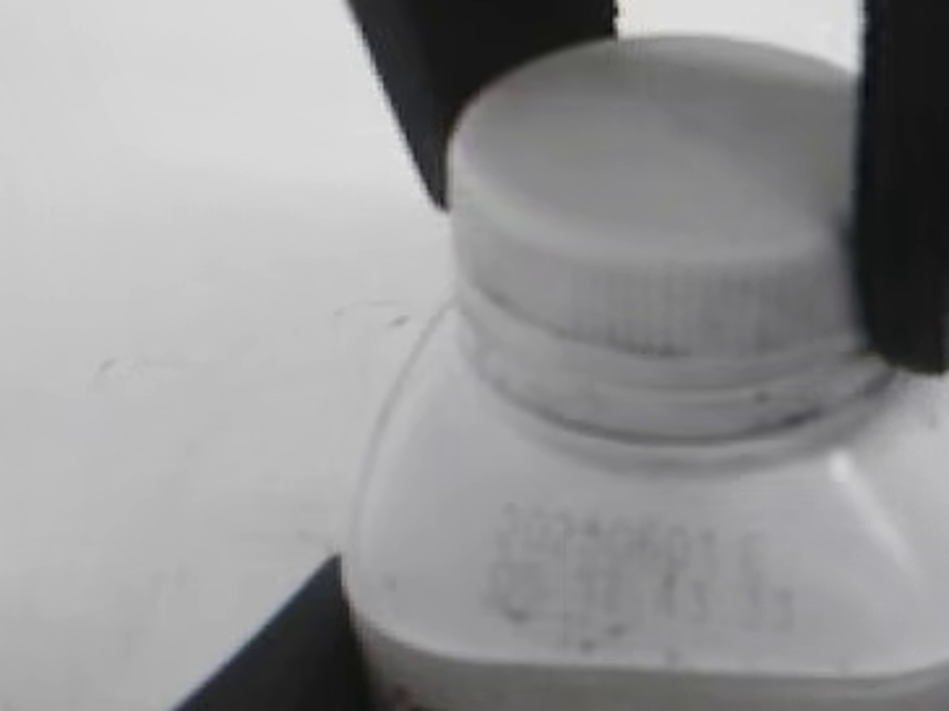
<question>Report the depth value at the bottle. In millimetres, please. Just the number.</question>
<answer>97</answer>
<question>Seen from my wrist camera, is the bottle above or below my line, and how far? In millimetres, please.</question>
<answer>21 up</answer>
